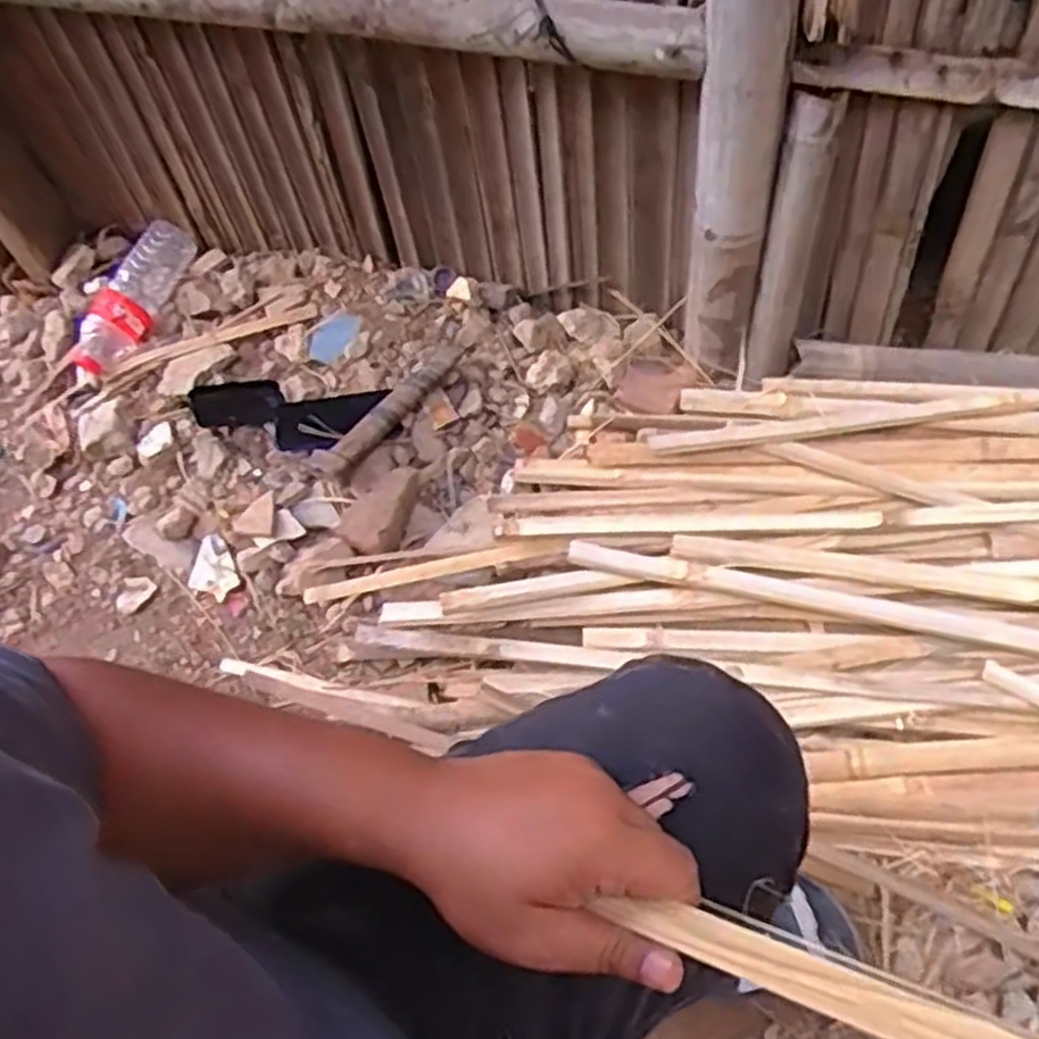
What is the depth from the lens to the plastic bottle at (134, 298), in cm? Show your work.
Edge pixels: (174, 224), (79, 377)
Actual span parallel to the image plane ≈ 23.9 cm
Span in pixels = √((174 - 79)² + (377 - 224)²) = 180 px
Focal length ≈ 880 px
Depth = focal length × actual span / span in pixels = 880 × 23.9 / 180 = 116.8 cm
